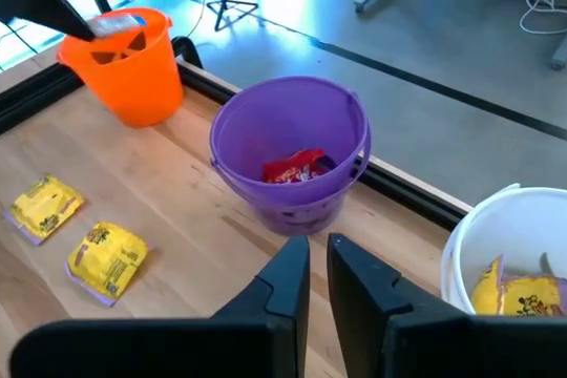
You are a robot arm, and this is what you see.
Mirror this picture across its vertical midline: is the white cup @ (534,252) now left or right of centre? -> left
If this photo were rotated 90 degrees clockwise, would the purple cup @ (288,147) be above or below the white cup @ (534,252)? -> above
